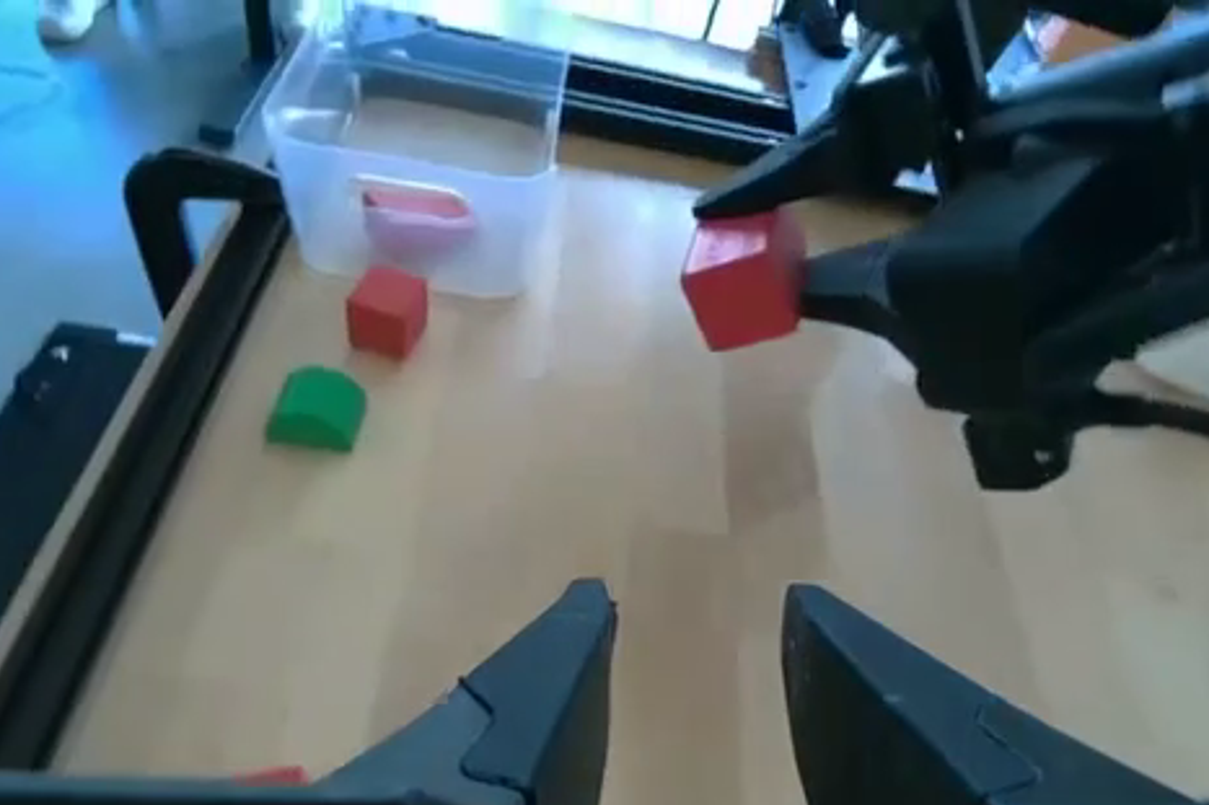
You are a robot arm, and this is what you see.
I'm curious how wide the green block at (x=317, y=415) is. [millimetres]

37 millimetres

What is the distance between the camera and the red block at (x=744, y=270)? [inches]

10.1 inches

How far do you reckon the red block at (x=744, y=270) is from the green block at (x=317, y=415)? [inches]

8.1 inches

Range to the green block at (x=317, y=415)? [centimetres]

36.5 centimetres

